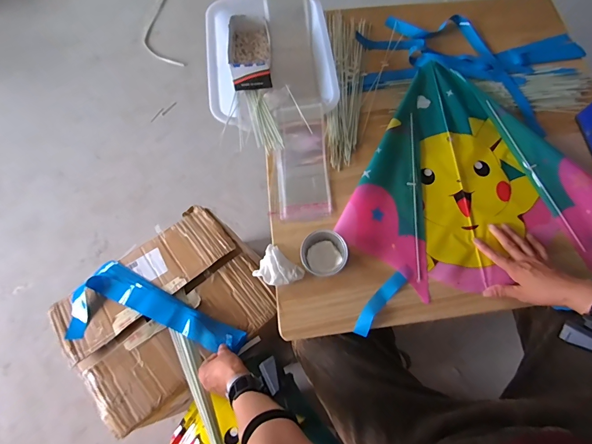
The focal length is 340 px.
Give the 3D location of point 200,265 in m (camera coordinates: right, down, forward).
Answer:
(-0.220, 0.103, 0.838)

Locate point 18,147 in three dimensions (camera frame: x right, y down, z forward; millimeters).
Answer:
(-1077, -291, 1466)

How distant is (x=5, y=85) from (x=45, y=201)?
0.706m

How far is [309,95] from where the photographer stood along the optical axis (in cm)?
80.8

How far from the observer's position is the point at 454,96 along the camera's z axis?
75.4cm

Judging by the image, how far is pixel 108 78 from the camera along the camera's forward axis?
1.560m

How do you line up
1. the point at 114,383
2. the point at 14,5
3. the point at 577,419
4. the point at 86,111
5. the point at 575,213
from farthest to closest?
the point at 14,5 > the point at 86,111 > the point at 114,383 > the point at 575,213 > the point at 577,419

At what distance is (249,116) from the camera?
0.667m

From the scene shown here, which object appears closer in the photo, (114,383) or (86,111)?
(114,383)

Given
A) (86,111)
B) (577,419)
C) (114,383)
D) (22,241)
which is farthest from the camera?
(86,111)

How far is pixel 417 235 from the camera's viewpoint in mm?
648

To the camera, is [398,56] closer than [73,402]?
Yes

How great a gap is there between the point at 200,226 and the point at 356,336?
49.2 cm

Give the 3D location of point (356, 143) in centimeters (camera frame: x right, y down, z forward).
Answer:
(13.4, -16.9, 73.2)

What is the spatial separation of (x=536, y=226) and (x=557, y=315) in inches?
6.91

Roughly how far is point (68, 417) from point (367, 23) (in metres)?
1.371

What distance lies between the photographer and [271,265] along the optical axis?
1.974ft

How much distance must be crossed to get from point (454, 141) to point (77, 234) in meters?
1.241

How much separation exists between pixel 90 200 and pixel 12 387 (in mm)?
612

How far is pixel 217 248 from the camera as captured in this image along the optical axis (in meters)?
0.852

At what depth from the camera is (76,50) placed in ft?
5.549

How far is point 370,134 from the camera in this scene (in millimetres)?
730

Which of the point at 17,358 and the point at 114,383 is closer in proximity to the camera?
the point at 114,383
